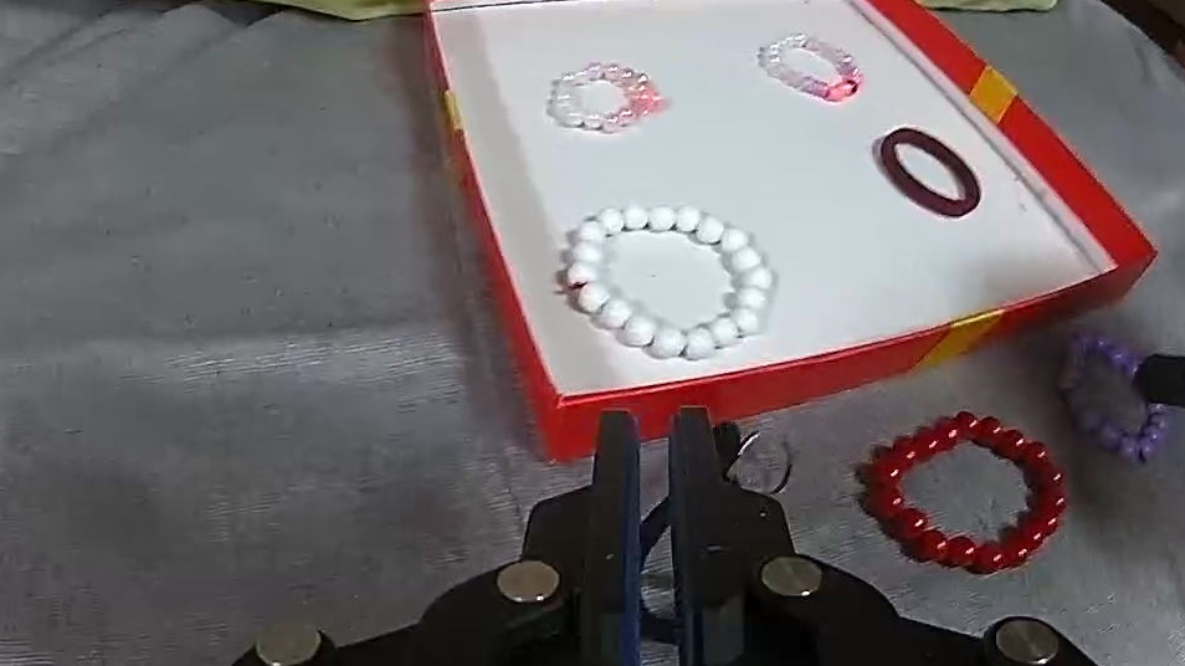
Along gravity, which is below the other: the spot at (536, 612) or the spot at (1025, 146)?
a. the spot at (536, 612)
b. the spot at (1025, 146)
b. the spot at (1025, 146)
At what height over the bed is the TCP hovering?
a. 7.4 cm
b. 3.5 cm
a. 7.4 cm
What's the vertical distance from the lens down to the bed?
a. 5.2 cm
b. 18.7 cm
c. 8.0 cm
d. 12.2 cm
b. 18.7 cm
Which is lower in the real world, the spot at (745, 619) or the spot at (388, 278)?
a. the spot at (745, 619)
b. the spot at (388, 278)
b. the spot at (388, 278)
